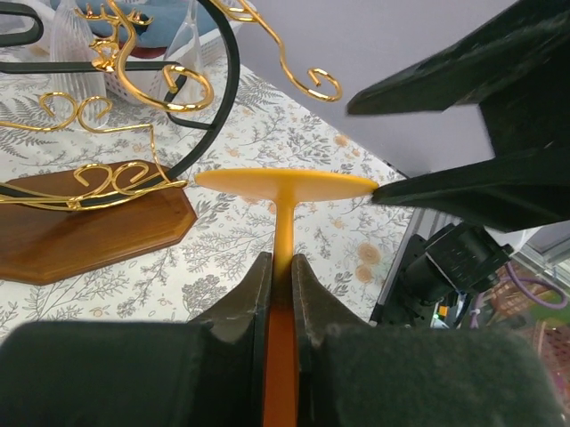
Q: What's the camera-distance offset of the spot at (x=24, y=52) beyond the spot at (x=221, y=261)?
A: about 8.6 centimeters
Q: Please identify which of the spot at (x=215, y=161) and the spot at (x=458, y=231) is nearest the camera.
A: the spot at (x=458, y=231)
Q: Which is nearest the camera out of the spot at (x=540, y=159) and the spot at (x=62, y=241)?
A: the spot at (x=540, y=159)
Q: Is the spot at (x=343, y=20) more than 90 centimeters from where the picture was taken?
A: nope
Q: Any idea how far the spot at (x=221, y=261) is from the spot at (x=215, y=161)?
A: about 17.4 centimeters
